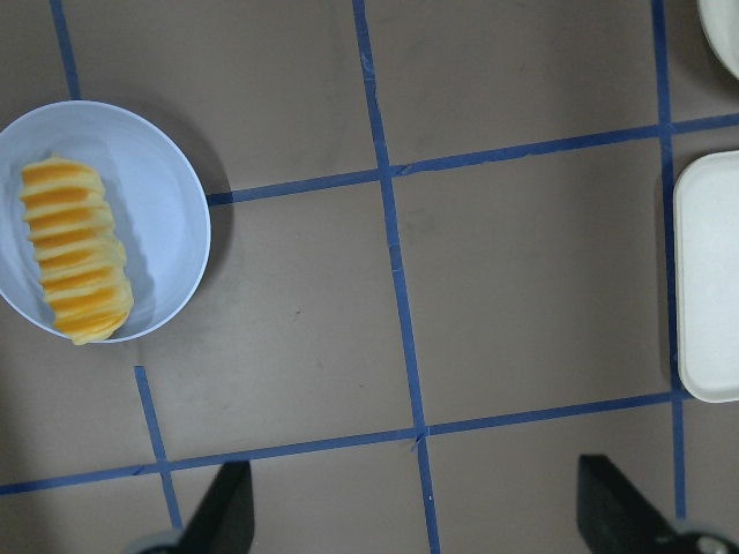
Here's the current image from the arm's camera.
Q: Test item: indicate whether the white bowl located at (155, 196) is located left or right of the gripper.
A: Left
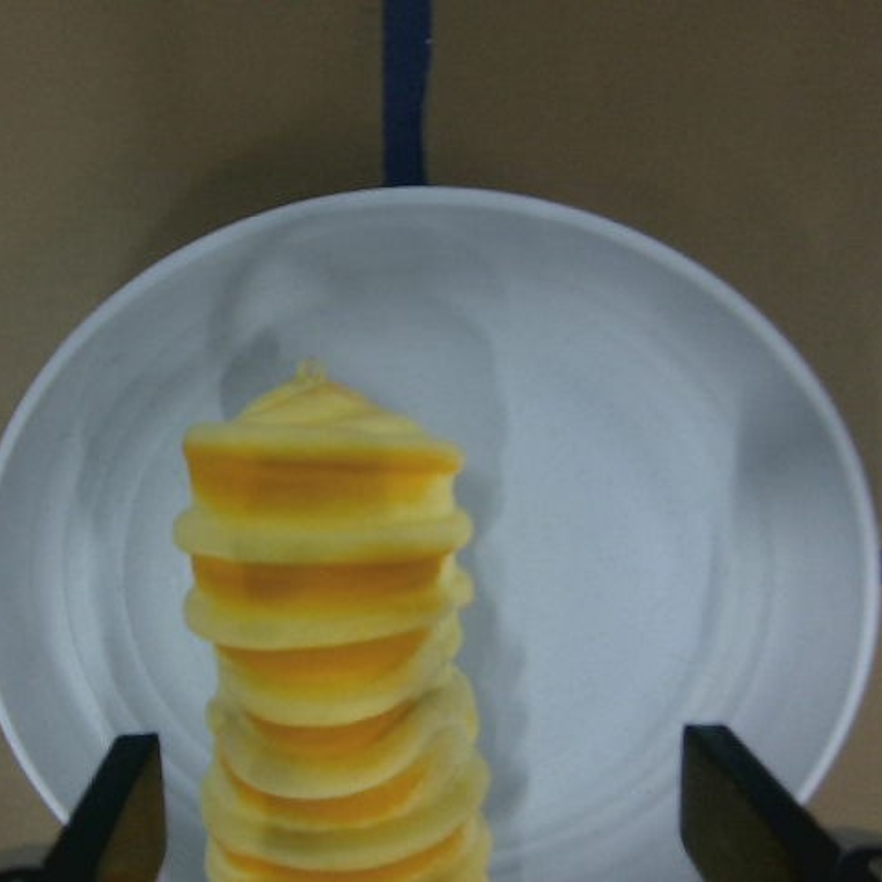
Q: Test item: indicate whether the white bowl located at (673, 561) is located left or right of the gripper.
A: Right
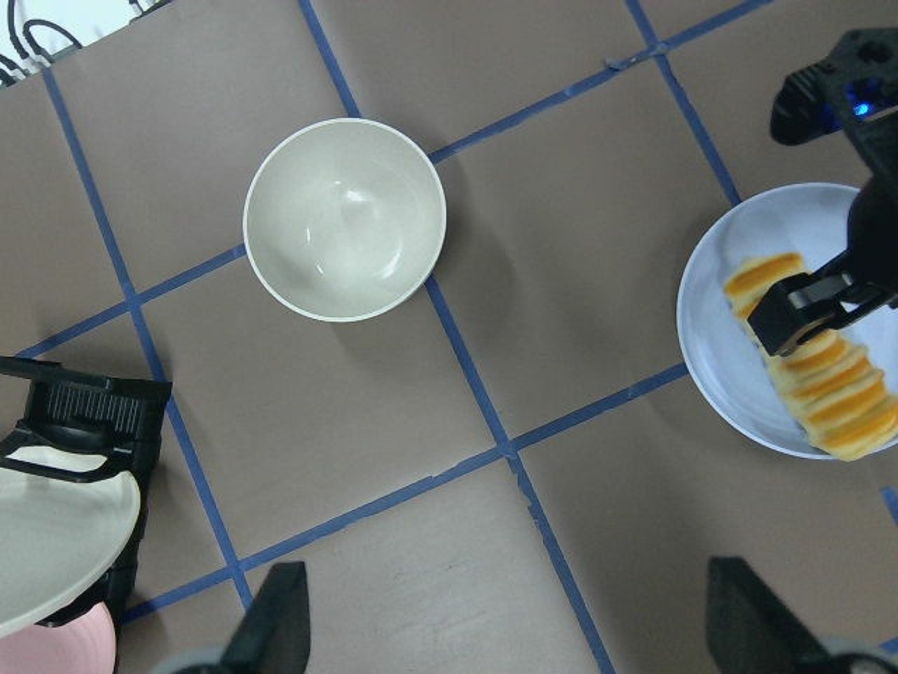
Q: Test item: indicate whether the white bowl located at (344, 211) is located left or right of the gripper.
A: Left
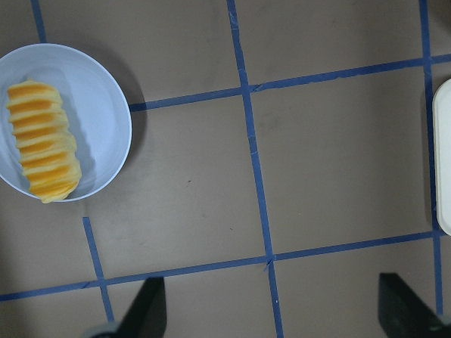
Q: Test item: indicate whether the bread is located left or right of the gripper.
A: Left
